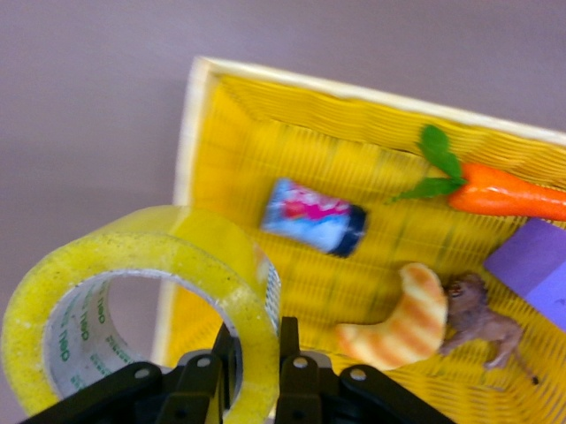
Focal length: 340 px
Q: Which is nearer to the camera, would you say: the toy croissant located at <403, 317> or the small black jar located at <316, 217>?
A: the small black jar
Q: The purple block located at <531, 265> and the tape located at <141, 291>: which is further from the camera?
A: the tape
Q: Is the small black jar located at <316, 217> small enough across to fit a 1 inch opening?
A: nope
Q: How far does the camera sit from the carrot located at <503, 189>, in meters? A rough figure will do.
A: 0.27 meters
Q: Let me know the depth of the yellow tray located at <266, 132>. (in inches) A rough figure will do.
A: 12 inches
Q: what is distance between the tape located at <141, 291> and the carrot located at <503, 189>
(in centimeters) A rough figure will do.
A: 35 centimeters
